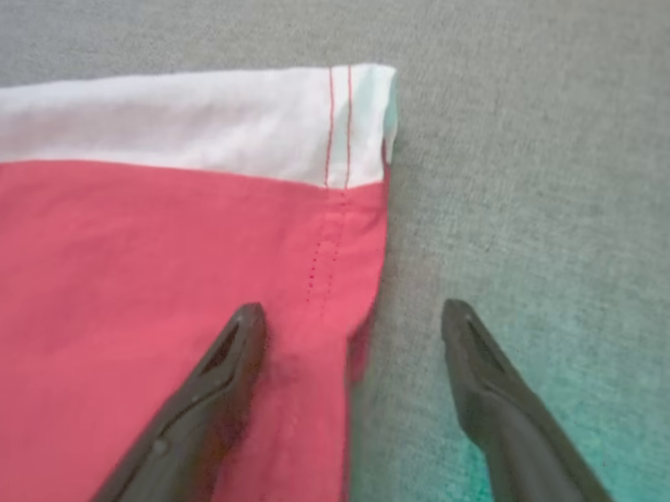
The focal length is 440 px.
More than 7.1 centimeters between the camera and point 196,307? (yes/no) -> yes
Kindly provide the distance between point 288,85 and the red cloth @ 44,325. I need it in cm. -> 8.6
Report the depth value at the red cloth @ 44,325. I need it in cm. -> 10.6
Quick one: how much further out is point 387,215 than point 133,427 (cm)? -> 3.4
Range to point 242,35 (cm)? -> 17.0
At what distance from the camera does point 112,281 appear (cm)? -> 11.1
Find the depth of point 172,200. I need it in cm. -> 12.2
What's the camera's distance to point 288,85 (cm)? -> 11.9
